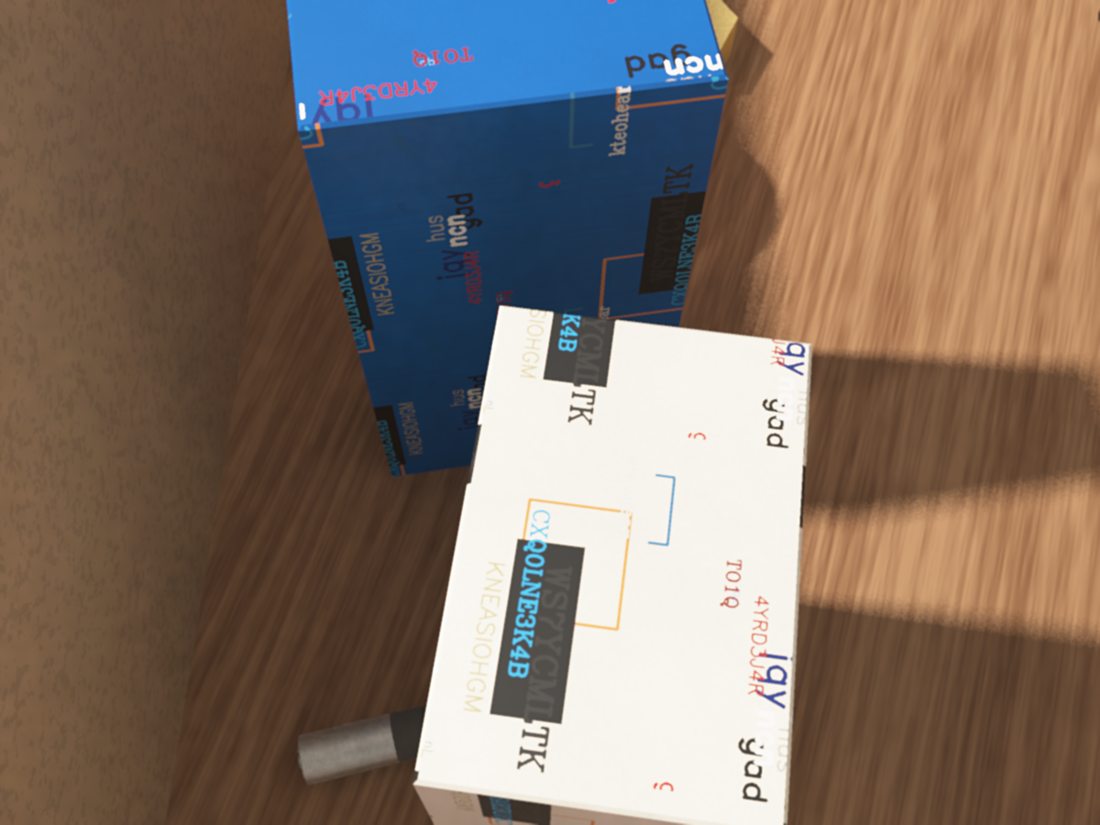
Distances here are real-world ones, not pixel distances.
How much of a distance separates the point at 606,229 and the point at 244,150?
17.7 cm

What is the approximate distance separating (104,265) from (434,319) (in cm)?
8.1

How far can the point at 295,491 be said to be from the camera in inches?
15.95

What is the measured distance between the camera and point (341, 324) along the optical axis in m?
0.433

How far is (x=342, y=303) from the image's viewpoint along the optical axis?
0.437m

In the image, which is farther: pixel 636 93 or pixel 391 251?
pixel 391 251

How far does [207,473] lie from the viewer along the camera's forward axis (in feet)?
1.284

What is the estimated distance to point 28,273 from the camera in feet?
0.840

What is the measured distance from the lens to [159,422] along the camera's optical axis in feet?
1.125

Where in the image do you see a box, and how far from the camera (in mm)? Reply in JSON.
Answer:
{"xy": [499, 180], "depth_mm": 274}

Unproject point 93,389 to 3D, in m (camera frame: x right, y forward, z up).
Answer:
(-0.107, 0.294, 0.006)

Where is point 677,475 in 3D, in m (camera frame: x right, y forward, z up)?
(0.024, 0.235, -0.012)

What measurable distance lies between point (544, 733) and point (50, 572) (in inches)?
4.91

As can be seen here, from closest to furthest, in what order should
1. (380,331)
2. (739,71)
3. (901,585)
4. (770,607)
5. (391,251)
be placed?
1. (770,607)
2. (391,251)
3. (380,331)
4. (901,585)
5. (739,71)

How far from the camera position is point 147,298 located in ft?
1.080

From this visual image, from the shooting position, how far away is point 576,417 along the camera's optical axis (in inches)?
9.44

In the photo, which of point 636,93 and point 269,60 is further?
point 269,60

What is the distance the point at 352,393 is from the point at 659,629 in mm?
222
